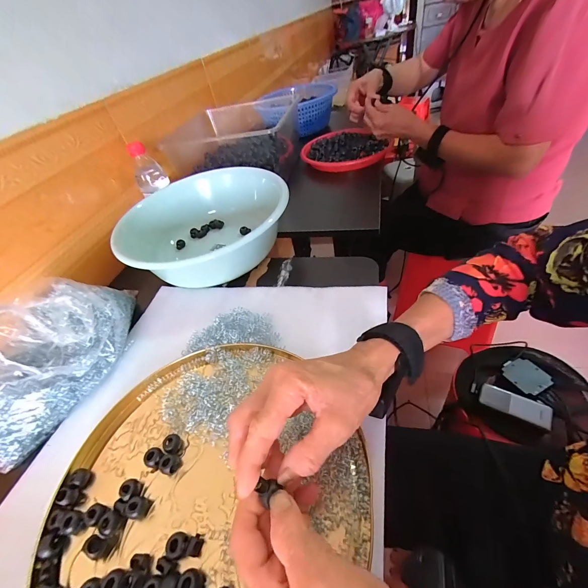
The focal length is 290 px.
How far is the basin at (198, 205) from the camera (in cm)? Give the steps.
Endpoints: (113, 255), (288, 188)
True size ≈ 34.6 cm
Apparent size = √((288 - 113)² + (255 - 188)²) = 187 px
Depth = focal length × true size / apparent size = 290 × 34.6 / 187 = 53.7 cm
